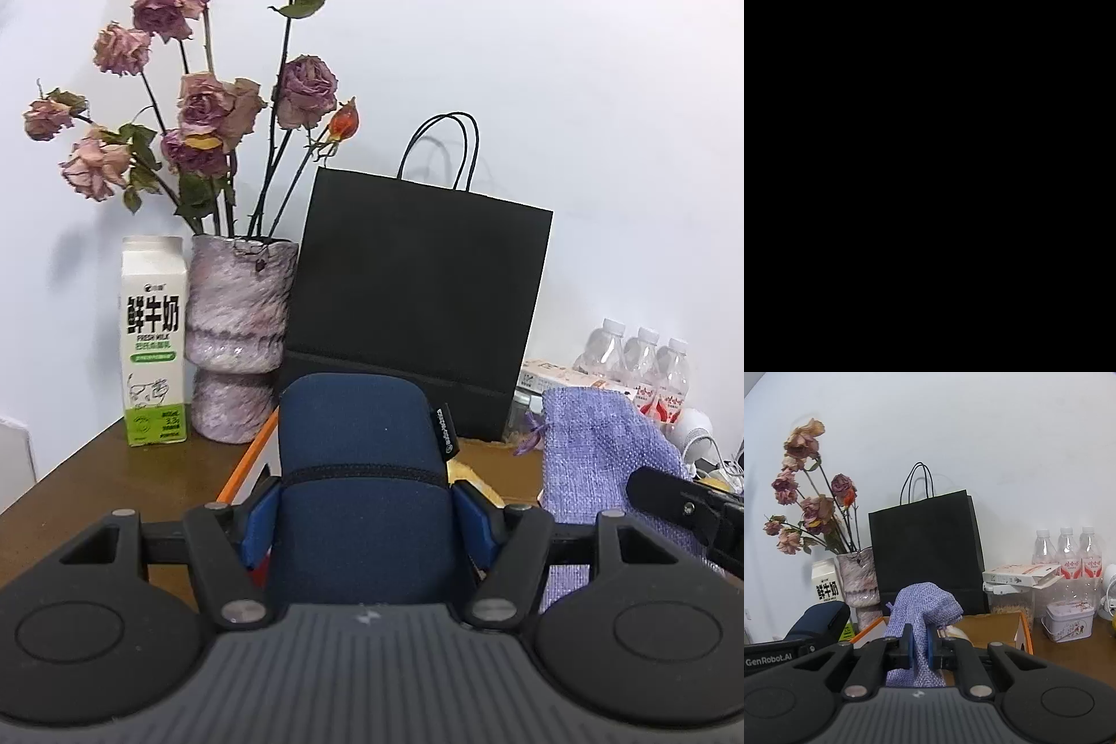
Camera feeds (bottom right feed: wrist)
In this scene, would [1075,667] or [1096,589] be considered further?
[1096,589]

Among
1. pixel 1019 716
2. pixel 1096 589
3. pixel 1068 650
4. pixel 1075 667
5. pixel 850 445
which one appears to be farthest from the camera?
pixel 850 445

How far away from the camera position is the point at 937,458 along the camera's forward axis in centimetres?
52.7

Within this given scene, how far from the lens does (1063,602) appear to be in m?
0.403

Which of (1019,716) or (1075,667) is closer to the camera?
(1019,716)

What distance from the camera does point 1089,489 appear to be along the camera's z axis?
15.95 inches

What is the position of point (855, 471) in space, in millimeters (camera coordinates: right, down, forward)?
(-232, -282, 612)

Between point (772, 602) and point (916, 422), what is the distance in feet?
3.569

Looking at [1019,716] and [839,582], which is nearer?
[1019,716]

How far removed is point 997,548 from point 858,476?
46.4 cm

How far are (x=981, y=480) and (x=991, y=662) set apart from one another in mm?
497

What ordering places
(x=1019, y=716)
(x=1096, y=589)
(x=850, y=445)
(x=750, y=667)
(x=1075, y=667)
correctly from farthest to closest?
1. (x=850, y=445)
2. (x=1096, y=589)
3. (x=1075, y=667)
4. (x=750, y=667)
5. (x=1019, y=716)

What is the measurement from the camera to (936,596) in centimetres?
16.2

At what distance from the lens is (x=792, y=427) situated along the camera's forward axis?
2.238ft

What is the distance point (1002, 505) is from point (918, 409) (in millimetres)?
372

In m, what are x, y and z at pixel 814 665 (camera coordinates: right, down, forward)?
(-0.044, 0.040, 0.065)

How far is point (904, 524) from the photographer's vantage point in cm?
47.2

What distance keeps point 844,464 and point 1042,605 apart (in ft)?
2.341

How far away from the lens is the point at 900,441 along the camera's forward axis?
0.551 metres

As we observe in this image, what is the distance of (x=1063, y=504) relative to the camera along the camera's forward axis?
0.439 m

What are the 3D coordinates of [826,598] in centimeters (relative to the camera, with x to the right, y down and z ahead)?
(-27.7, 10.4, 51.7)

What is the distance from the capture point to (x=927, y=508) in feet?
1.462

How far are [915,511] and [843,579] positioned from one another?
0.866ft
